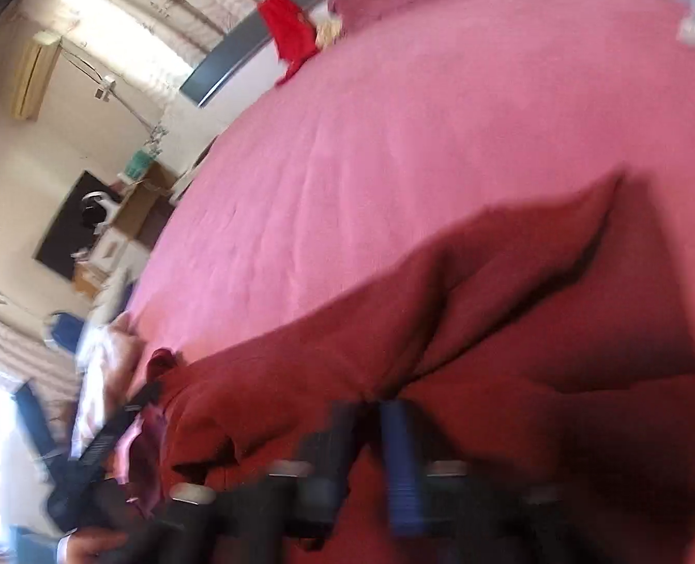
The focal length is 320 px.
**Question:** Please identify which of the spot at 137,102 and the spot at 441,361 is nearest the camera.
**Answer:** Of the spot at 137,102 and the spot at 441,361, nearest the camera position is the spot at 441,361.

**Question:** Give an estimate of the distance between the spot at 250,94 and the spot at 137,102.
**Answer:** Straight-line distance, the spot at 250,94 to the spot at 137,102: 2.8 ft.

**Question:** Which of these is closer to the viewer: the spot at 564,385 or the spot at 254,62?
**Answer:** Of the spot at 564,385 and the spot at 254,62, the one in front from the camera's view is the spot at 564,385.

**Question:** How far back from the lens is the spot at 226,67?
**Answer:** Along the camera's viewing axis, the spot at 226,67 is 4.3 ft out.

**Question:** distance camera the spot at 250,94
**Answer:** The distance from the camera to the spot at 250,94 comes out to 4.8 ft.

